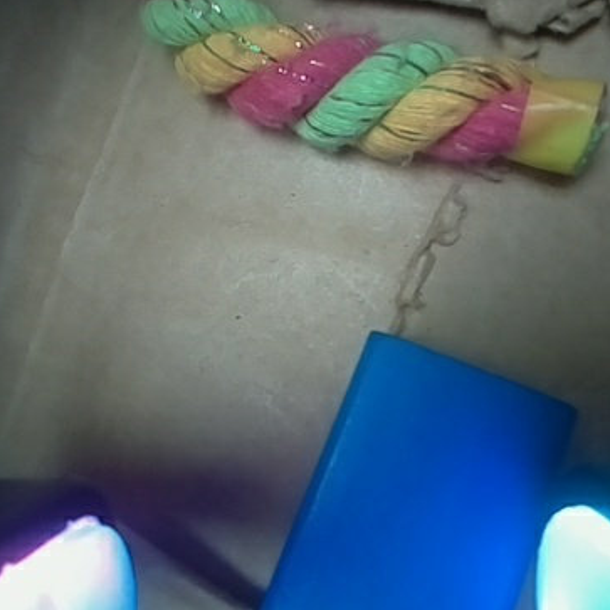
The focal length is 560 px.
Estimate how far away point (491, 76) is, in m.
0.08
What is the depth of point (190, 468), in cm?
9.4
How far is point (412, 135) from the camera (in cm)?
8.1
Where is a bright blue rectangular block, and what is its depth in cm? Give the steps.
Location: (410, 545)
Edge pixels: (296, 521), (512, 606)
Size in pixels = sqrt((512 - 296)**2 + (606 - 521)**2) = 232 px
Real size ~ 2.9 cm
Distance from the camera = focal length * real size / size in pixels = 560 * 2.9 / 232 = 7.0 cm
